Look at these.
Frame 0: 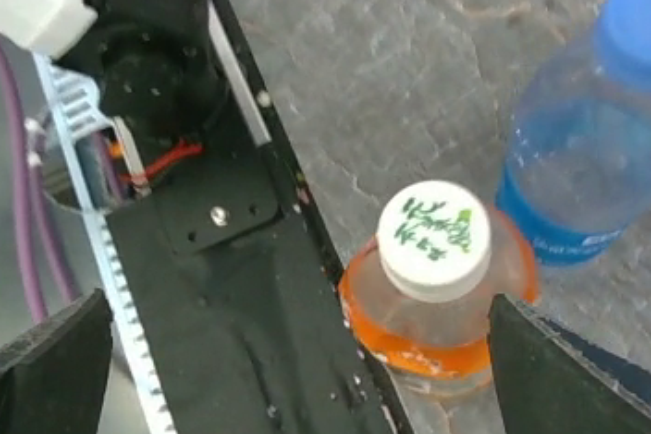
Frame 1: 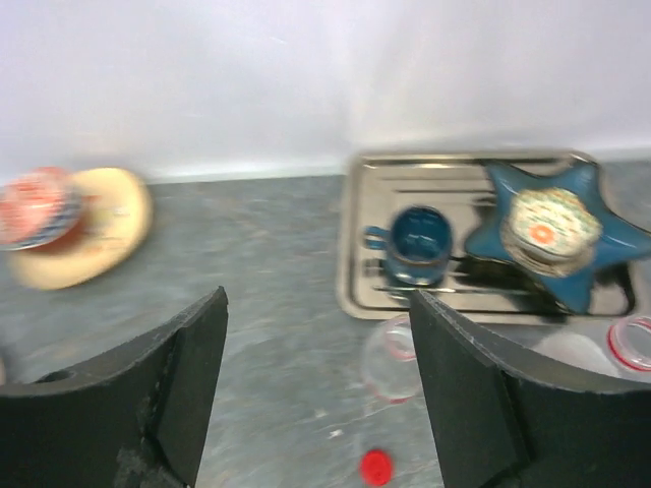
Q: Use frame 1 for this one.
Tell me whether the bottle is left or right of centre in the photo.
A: Right.
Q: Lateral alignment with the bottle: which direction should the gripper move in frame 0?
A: Right.
